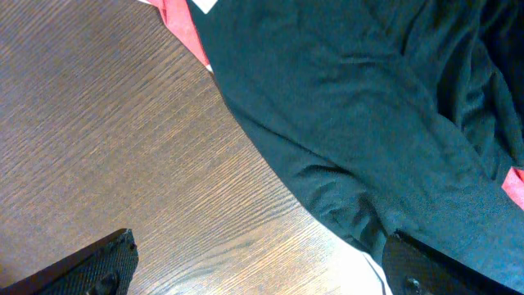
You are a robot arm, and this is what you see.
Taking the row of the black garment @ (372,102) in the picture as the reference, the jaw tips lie below it.
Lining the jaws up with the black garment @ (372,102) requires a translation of 10.3 cm to the right and 0.7 cm up.
